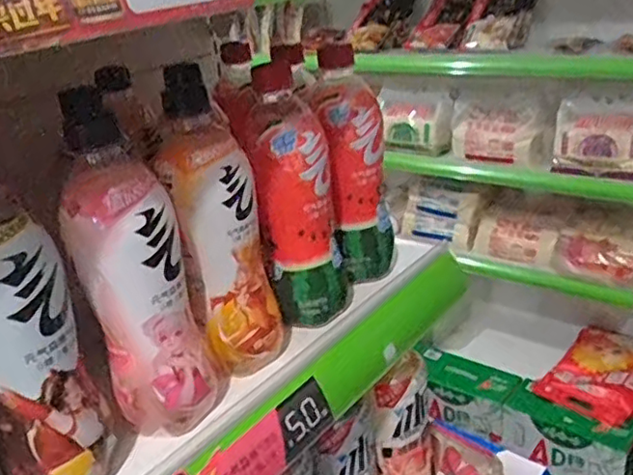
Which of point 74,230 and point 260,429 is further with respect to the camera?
point 260,429

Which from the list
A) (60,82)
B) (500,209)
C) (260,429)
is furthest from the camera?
(500,209)

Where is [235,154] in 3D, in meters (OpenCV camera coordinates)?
(-0.053, -0.055, 0.419)

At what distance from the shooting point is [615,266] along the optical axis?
5.495 ft

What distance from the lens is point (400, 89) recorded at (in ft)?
6.472

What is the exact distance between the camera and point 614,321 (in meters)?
2.070

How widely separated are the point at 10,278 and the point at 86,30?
5.24 inches

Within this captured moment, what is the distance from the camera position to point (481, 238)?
2.005 m

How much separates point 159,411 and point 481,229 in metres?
1.685

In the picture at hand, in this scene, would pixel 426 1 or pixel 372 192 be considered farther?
pixel 426 1

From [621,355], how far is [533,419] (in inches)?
14.41

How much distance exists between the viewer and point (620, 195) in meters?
1.592

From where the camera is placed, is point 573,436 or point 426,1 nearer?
point 573,436

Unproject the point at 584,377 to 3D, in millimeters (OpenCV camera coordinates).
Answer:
(775, 403, 1834)

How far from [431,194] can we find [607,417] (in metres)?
0.826

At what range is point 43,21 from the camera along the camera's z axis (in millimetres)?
254

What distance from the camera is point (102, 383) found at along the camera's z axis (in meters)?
0.405

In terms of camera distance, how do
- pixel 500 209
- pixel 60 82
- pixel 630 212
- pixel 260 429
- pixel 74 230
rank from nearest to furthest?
pixel 74 230 → pixel 260 429 → pixel 60 82 → pixel 630 212 → pixel 500 209

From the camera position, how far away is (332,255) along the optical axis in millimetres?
506

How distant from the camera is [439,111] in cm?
192.5

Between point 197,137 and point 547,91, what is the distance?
1.421 metres

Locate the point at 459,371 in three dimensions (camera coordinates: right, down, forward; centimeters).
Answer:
(45.5, 42.4, 201.1)

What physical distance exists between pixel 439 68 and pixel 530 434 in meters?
1.093
